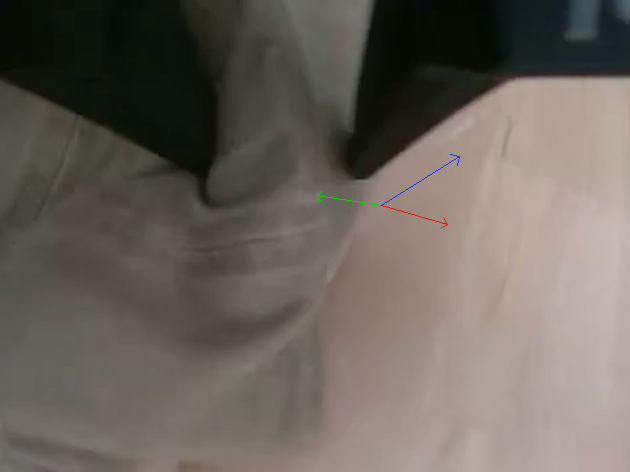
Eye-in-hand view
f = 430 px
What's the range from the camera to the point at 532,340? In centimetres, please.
10.7 centimetres.

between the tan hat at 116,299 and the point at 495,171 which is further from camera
The point at 495,171.

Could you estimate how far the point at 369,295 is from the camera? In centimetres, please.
10.5 centimetres.

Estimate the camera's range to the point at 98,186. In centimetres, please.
9.6 centimetres.

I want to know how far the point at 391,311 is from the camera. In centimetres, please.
10.4 centimetres.

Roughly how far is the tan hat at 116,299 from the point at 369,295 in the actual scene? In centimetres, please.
5.7 centimetres.

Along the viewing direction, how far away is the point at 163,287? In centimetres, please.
9.3 centimetres.

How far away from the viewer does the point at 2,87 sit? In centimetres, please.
9.6 centimetres.

